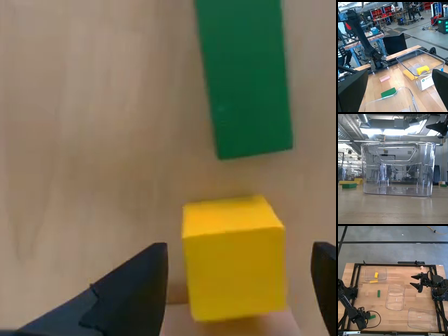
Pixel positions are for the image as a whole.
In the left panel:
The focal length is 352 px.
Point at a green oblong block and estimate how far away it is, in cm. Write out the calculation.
Pixel: (244, 75)
Edge pixels: (205, 80), (286, 72)
Size in pixels = √((286 − 205)² + (80 − 72)²) = 81 px
True size ≈ 2.3 cm
Distance = focal length × true size ÷ size in pixels = 352 × 2.3 ÷ 81 = 10.0 cm
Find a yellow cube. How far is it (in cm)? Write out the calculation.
Pixel: (231, 258)
Edge pixels: (185, 263), (284, 253)
Size in pixels = √((284 − 185)² + (263 − 253)²) = 100 px
True size ≈ 2.7 cm
Distance = focal length × true size ÷ size in pixels = 352 × 2.7 ÷ 100 = 9.5 cm
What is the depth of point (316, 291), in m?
0.09
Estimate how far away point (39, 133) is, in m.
0.11
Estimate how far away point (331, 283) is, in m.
0.08
